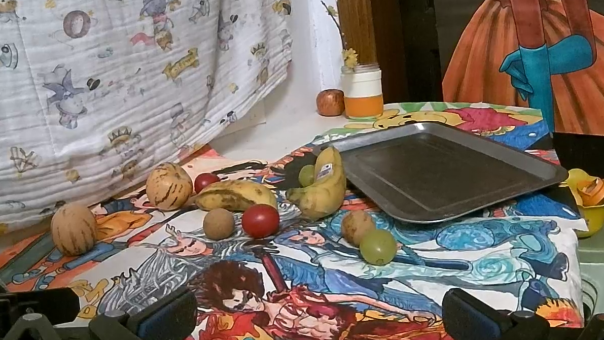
Reading the image from right to left, which do you come to first, the spotted banana at (x=237, y=197) or the apple?
A. the apple
B. the spotted banana
A.
If the larger tomato at (x=260, y=221) were nudged slightly rightward in the image, would it get farther sideways from the coloured drawings?
A. yes
B. no
B.
Does nudging the spotted banana at (x=237, y=197) on its right side, as the camera sees it, move it closer or farther, relative to the orange-banded jar?
A. farther
B. closer
A.
In this photo, which way should my eyes move to go from the apple to the round brown fruit at (x=219, y=224), right or left?
A. right
B. left
B.
Suppose the round brown fruit at (x=219, y=224) and the apple traded spots. Would the round brown fruit at (x=219, y=224) then be farther from the camera than the apple?
A. yes
B. no
A.
If a vertical line is drawn on the image halfway between the coloured drawings and the striped melon, is the striped melon to its left or right?
A. left
B. right
A.
